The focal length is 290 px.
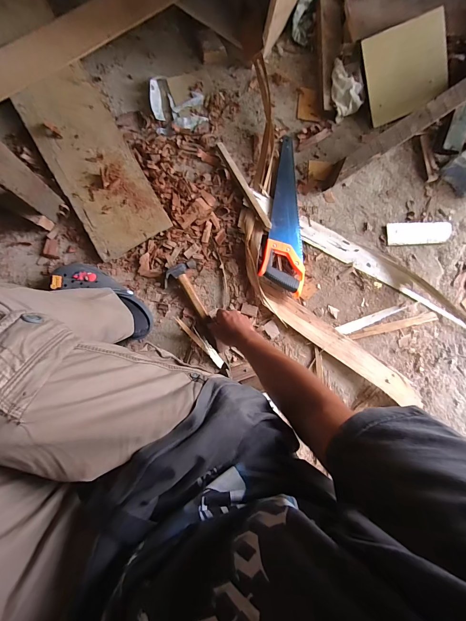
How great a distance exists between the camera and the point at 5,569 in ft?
0.905

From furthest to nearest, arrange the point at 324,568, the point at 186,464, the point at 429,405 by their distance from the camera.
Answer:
the point at 429,405
the point at 186,464
the point at 324,568

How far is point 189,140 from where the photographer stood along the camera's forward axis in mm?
746

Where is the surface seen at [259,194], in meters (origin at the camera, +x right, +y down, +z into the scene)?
(0.070, -0.306, 0.753)

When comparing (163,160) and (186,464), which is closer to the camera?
(186,464)

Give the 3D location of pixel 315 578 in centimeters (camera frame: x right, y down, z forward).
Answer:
(4.7, 15.2, 16.2)

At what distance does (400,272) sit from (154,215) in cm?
66.2

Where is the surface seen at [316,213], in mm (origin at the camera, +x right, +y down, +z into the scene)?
(230, -268, 791)

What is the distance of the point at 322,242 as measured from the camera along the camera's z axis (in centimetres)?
78.3

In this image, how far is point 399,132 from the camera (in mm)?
729

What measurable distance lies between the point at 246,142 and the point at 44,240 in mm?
570

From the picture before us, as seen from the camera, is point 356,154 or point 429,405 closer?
point 356,154

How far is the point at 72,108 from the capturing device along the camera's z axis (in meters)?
0.676

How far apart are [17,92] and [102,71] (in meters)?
0.205

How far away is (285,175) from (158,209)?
355 millimetres

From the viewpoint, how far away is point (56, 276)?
2.083ft

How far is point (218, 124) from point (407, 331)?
769mm

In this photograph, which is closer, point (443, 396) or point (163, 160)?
point (163, 160)

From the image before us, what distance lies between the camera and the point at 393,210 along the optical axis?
2.678 feet

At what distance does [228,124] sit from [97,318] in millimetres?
621

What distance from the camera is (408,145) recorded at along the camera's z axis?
82.2 cm

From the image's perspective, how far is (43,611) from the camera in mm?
279

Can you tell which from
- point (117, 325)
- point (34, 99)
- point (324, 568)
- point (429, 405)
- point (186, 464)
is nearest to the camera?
point (324, 568)
